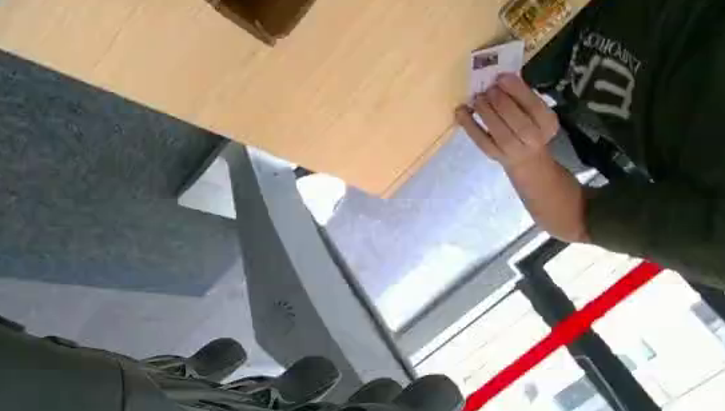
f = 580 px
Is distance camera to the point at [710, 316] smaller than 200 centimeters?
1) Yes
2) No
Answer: 2) No
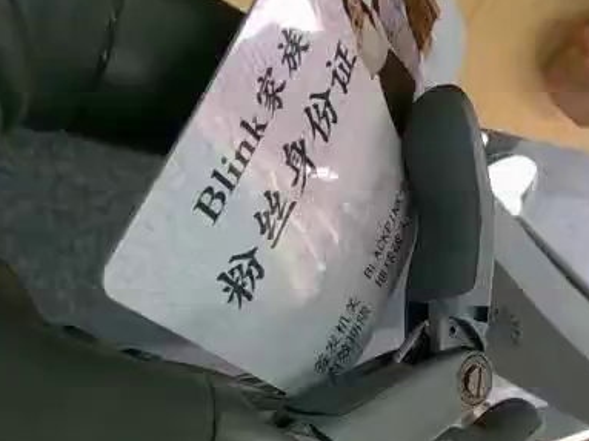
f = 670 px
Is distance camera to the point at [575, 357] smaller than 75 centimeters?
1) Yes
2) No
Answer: 2) No
